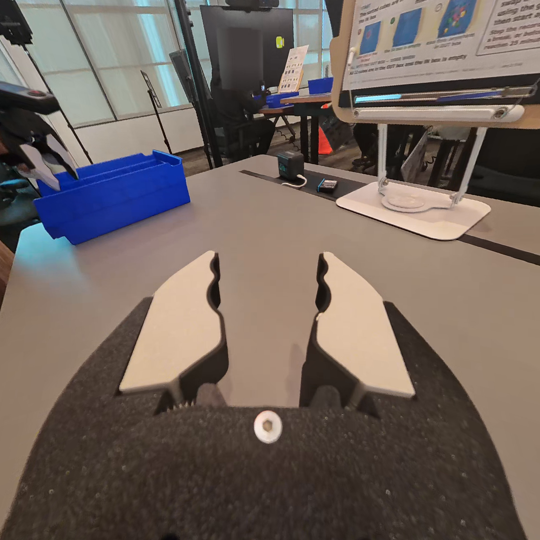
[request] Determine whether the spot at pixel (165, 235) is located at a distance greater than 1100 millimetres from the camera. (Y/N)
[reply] N
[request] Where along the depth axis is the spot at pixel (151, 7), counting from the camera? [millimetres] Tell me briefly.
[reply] The depth is 3683 millimetres.
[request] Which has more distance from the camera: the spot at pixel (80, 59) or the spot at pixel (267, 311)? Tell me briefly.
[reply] The spot at pixel (80, 59), I'd say.
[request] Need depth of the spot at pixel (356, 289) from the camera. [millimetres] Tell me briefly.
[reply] Looks like 97 millimetres.
